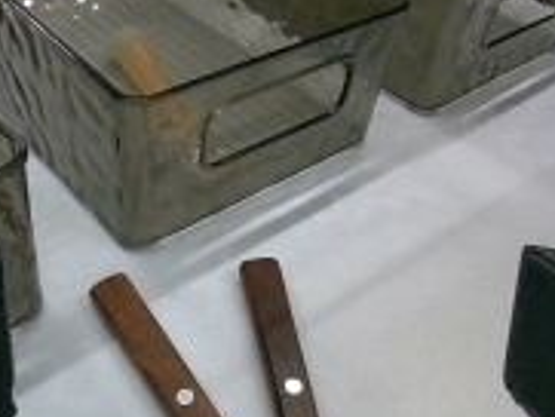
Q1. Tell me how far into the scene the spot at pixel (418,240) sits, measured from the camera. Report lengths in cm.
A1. It's 30.4cm away.

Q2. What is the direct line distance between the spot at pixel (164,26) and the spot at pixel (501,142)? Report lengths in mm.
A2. 210mm

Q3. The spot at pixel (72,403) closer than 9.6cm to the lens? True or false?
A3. False.

